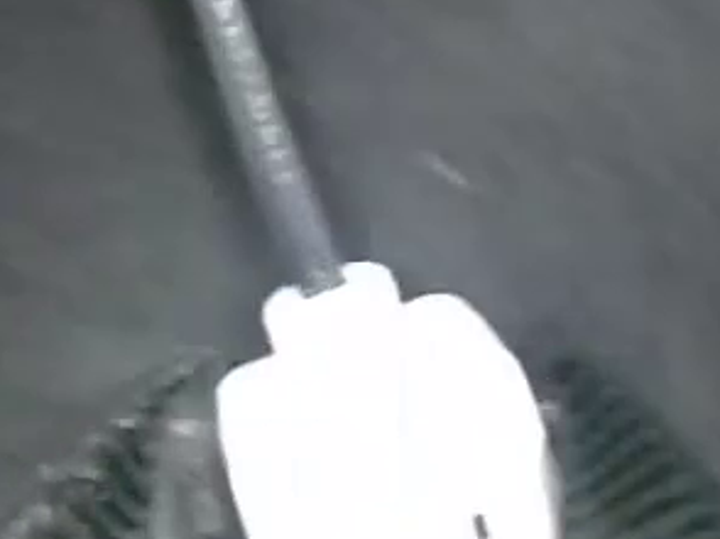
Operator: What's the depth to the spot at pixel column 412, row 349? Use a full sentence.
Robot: In this image, the depth of the spot at pixel column 412, row 349 is roughly 11.0 cm.
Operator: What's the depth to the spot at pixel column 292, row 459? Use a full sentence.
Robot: In camera coordinates, the spot at pixel column 292, row 459 has a depth of 11.0 cm.
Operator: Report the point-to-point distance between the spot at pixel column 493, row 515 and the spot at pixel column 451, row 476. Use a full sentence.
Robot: The distance of the spot at pixel column 493, row 515 from the spot at pixel column 451, row 476 is about 0.6 cm.
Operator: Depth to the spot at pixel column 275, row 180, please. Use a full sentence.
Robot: From the lens, the spot at pixel column 275, row 180 is about 10.8 cm away.
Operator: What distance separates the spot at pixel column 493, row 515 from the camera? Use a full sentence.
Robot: The distance from the camera to the spot at pixel column 493, row 515 is 10.9 cm.
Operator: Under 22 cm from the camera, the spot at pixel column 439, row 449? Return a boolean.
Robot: True
